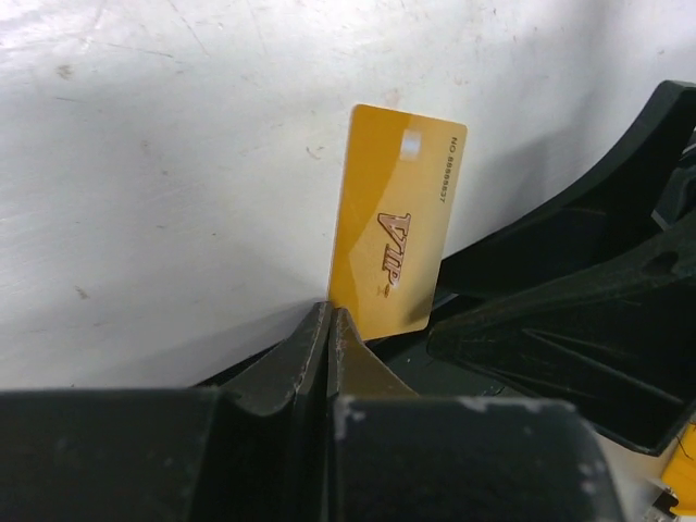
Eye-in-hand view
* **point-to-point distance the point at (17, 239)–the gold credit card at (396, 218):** 4 in
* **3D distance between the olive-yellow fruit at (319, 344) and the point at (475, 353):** not in the image
